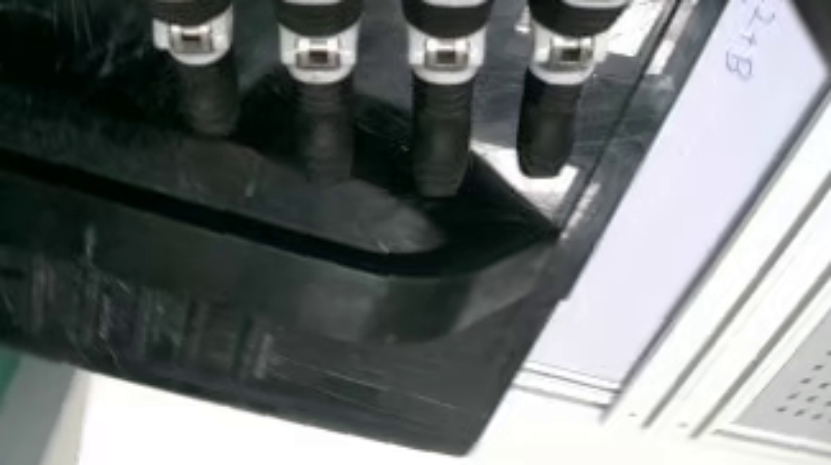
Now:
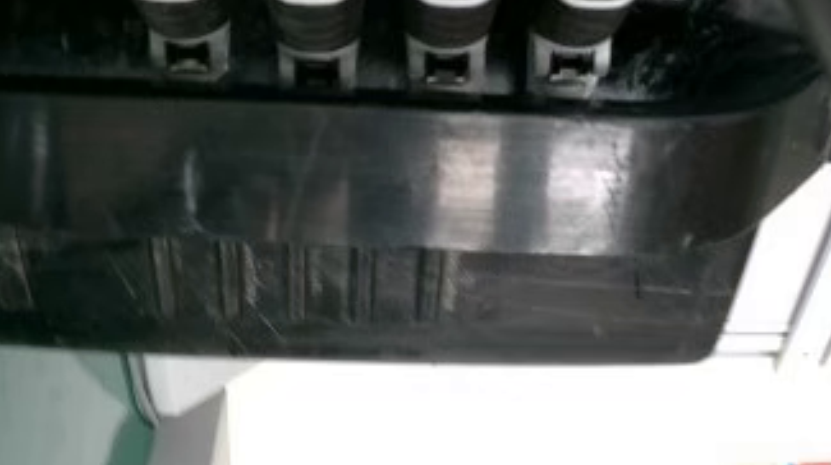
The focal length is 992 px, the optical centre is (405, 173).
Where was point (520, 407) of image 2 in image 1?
hidden
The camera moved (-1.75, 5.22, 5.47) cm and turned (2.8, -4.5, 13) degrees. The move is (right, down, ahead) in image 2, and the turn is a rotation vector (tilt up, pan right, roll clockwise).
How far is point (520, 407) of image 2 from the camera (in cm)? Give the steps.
Same point in image 1: hidden, so can't triangulate
Depth ≈ 99.8 cm
